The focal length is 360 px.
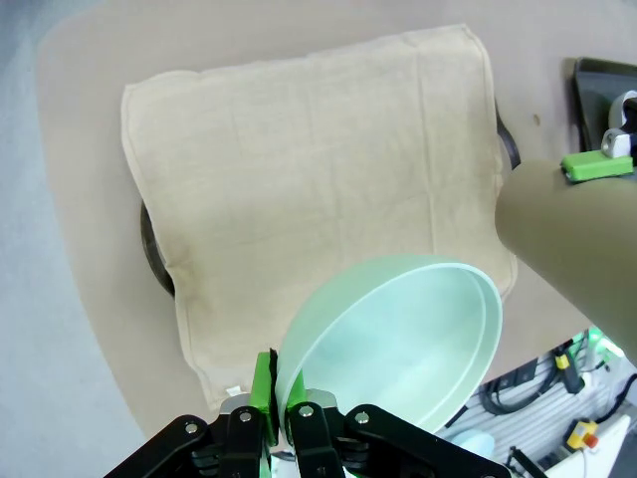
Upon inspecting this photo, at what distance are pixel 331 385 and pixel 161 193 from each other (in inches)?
10.21

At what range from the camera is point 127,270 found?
1.180ft

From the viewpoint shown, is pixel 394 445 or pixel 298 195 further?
pixel 298 195

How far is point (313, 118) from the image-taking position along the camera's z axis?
13.89 inches

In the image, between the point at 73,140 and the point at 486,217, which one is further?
the point at 486,217

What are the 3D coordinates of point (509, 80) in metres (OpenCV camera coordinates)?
(0.257, -0.214, 0.384)

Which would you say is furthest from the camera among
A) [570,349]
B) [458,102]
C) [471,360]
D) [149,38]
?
[570,349]

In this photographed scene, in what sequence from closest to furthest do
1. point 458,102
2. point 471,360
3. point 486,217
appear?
1. point 471,360
2. point 458,102
3. point 486,217

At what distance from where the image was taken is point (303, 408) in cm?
11.4

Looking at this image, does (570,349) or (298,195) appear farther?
(570,349)

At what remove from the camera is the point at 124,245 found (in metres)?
0.354

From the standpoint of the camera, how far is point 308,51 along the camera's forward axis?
13.55 inches

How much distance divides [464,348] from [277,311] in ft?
0.767

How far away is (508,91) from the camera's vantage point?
0.386 metres

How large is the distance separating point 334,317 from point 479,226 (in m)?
0.333

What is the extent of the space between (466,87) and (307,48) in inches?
7.26

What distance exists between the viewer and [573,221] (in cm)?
13.1

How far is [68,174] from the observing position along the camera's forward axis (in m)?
0.329

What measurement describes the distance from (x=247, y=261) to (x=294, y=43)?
23.7 cm

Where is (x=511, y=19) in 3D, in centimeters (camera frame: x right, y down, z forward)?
(27.4, -30.9, 36.9)

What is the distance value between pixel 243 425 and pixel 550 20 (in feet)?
2.013

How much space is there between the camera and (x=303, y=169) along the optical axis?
0.363 meters

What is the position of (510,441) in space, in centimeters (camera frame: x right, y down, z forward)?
(48.8, 47.7, 69.6)
